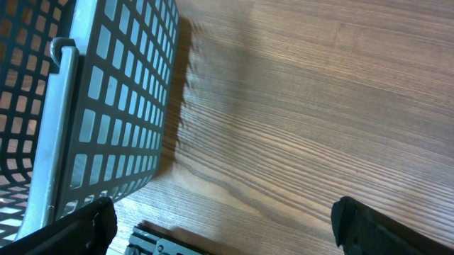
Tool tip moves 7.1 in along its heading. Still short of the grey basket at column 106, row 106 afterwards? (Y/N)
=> N.
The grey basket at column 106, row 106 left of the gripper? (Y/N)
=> Y.
